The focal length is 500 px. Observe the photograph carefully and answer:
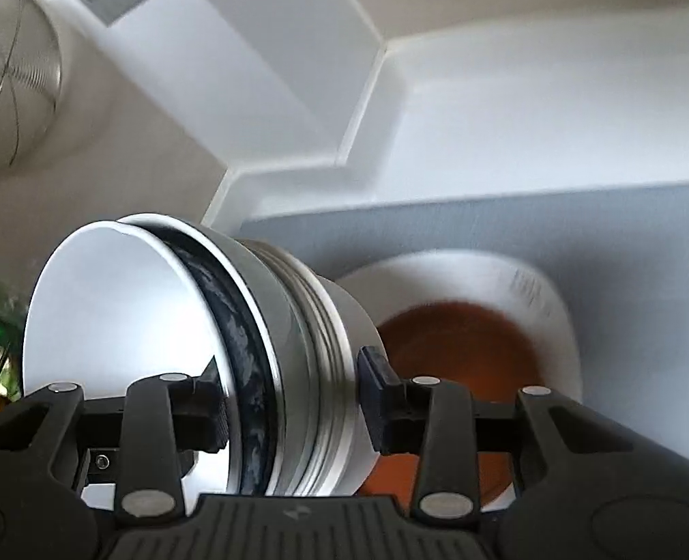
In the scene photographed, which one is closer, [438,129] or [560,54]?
[560,54]

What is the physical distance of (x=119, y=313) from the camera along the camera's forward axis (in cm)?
18.4

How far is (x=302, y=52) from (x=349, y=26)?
0.262ft

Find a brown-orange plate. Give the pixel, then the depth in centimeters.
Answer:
(460, 344), 34.1 centimeters

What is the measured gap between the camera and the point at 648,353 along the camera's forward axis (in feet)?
0.916

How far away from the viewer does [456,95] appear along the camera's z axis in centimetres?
48.0

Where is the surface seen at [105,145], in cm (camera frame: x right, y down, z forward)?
(-21.5, -12.0, 41.4)

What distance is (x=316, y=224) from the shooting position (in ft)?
1.582

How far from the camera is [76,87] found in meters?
0.381

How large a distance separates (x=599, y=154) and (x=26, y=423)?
0.408 metres

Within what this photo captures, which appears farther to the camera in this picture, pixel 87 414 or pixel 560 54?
pixel 560 54

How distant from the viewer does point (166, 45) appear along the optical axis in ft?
1.223

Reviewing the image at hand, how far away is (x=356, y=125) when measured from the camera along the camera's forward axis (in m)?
0.458

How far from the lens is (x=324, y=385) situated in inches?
5.53

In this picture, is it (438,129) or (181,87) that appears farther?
(438,129)

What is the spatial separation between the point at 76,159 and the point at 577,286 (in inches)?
16.28

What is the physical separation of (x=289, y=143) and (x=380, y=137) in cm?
9.1

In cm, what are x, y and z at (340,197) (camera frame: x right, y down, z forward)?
(-0.4, -7.9, 48.6)
